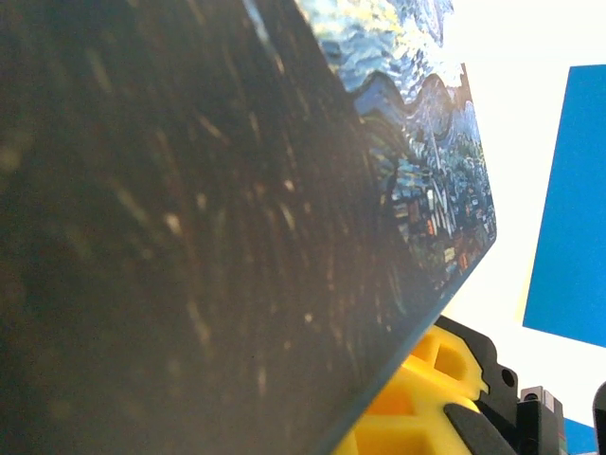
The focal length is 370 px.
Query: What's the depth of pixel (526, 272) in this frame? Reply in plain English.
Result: The z-distance from the camera to pixel (526, 272) is 60.4 cm.
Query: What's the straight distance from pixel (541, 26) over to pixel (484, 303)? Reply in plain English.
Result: Pixel (484, 303) lies at a distance from pixel (541, 26) of about 46.3 cm.
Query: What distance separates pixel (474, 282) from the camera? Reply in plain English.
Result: The estimated depth of pixel (474, 282) from the camera is 64.4 cm.
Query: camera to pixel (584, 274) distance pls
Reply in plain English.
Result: From the lens, pixel (584, 274) is about 56.4 cm away.
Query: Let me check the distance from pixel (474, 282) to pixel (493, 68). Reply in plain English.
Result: Measured point to point, pixel (474, 282) and pixel (493, 68) are 36.7 cm apart.
